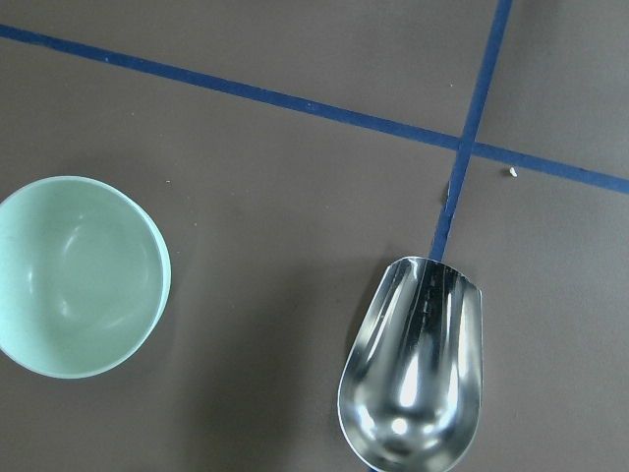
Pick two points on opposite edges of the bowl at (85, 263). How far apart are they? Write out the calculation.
Physical span ~ 14.0 cm
Edges: (85, 178), (85, 377)
Span in pixels = 377 - 178 = 199 px
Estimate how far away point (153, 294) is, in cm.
35.0
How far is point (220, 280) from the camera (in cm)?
35.6
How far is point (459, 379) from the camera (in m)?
0.323
